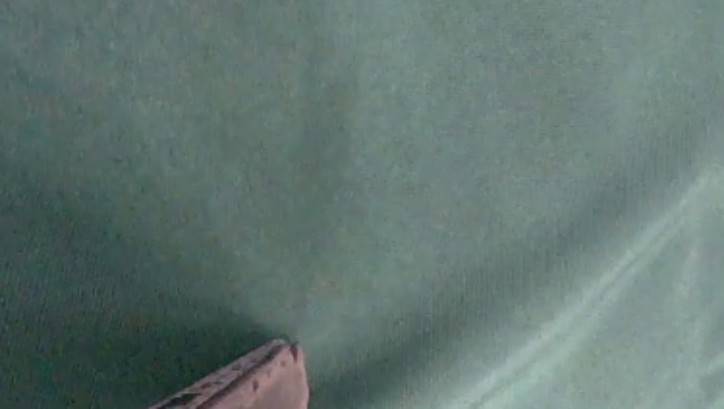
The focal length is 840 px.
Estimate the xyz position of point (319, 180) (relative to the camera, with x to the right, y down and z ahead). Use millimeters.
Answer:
(-6, -4, 146)

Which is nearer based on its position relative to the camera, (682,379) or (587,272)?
(587,272)

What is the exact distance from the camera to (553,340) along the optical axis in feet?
0.628

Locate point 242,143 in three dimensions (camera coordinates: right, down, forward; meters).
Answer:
(-0.017, -0.009, 0.137)

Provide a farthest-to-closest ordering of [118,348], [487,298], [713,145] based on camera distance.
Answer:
[713,145] → [487,298] → [118,348]

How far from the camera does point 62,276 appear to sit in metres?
0.129

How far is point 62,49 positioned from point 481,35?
0.070m

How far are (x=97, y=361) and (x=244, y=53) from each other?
5.1 cm

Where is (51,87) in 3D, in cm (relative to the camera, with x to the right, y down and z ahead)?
(-3.9, -1.5, 12.0)

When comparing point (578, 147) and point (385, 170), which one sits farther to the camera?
point (578, 147)

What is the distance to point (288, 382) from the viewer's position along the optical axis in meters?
0.144

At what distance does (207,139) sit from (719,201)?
14.2 centimetres

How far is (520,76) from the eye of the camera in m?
0.162

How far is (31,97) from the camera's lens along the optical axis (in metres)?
0.120

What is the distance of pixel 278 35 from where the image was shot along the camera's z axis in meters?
0.134

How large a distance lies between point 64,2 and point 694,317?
0.176 metres

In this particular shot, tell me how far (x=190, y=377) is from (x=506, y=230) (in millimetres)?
68

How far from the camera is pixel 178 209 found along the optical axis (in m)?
0.134

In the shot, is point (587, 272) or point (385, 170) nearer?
point (385, 170)

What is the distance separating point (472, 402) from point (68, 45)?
108 millimetres

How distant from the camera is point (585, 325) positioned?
19.7 cm

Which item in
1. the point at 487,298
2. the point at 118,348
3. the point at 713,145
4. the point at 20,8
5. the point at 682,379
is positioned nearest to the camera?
the point at 20,8

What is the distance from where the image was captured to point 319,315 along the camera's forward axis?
0.154 metres
